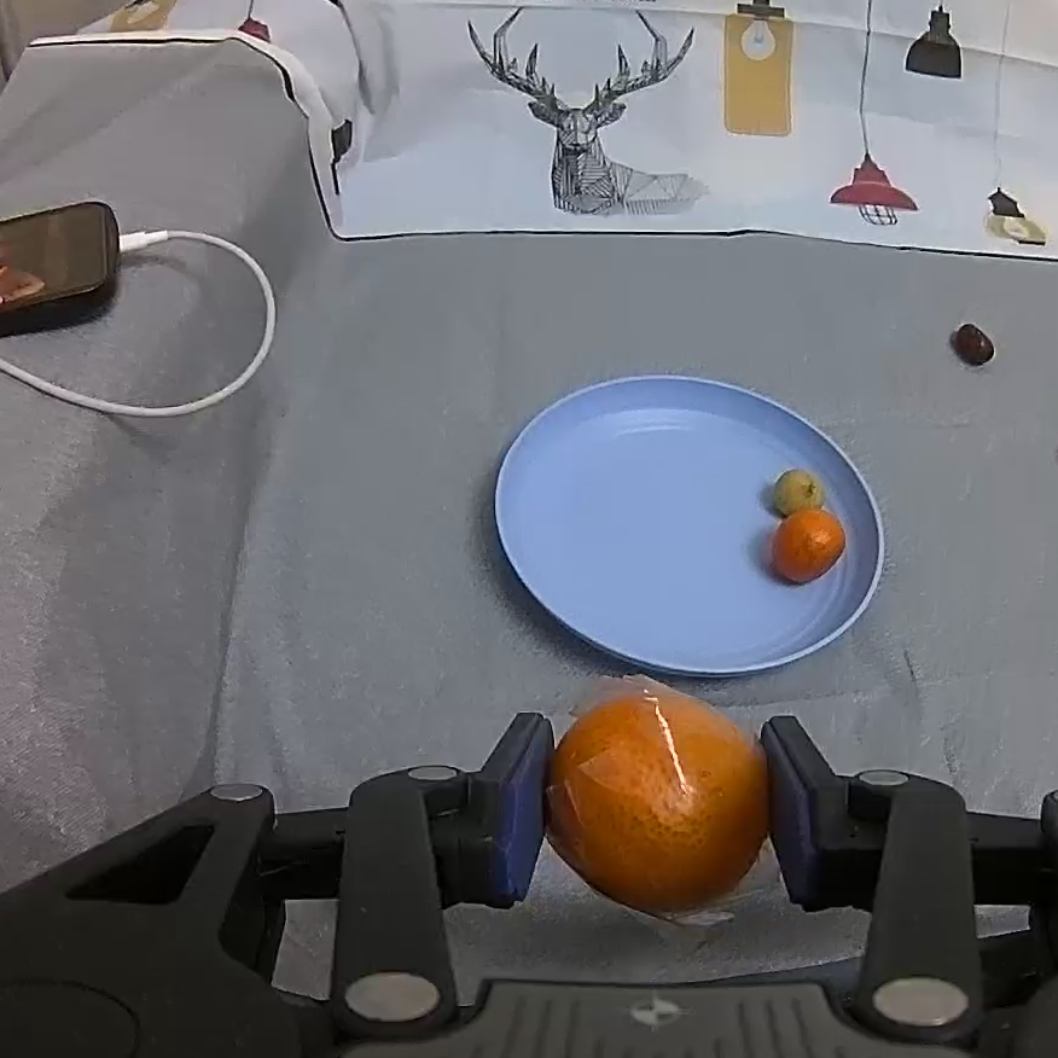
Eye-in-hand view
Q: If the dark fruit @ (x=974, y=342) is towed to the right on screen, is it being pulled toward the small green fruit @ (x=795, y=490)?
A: no
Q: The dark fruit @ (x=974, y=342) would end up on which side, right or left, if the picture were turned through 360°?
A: right
